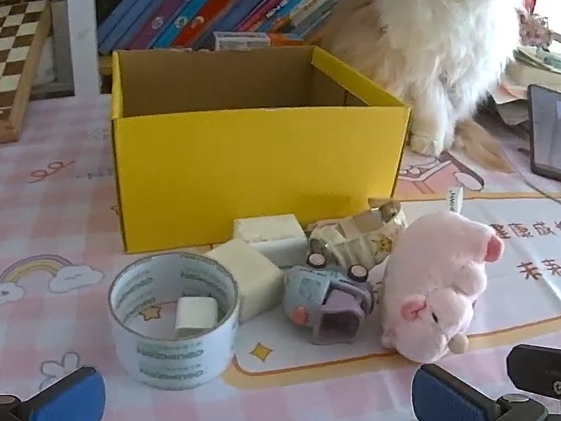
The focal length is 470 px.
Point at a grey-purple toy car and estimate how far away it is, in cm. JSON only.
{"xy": [330, 300], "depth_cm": 29.8}
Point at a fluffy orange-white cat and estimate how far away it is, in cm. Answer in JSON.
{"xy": [429, 22], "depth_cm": 44.4}
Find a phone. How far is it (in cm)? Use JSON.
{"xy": [552, 142], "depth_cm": 57.2}
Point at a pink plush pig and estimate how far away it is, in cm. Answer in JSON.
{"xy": [433, 283], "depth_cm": 28.7}
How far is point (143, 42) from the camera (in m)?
0.714
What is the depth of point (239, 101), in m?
0.531
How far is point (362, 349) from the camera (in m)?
0.307
